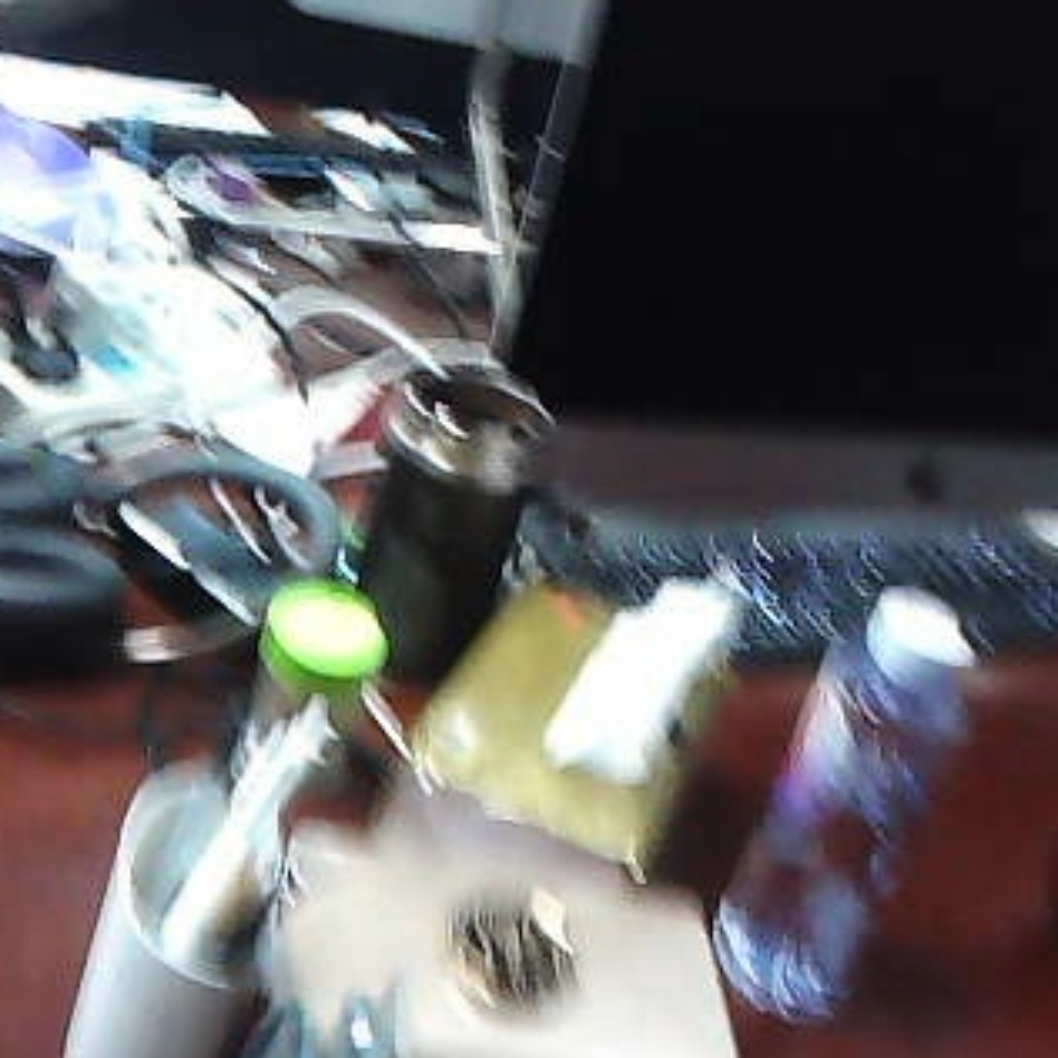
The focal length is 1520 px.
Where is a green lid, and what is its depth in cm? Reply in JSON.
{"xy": [323, 644], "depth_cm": 67.2}
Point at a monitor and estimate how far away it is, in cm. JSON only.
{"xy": [1029, 65], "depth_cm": 83.6}
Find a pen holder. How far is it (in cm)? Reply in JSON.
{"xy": [152, 1022], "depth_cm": 48.0}
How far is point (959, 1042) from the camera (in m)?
0.664
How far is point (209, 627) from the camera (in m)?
0.774
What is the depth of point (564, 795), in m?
0.596
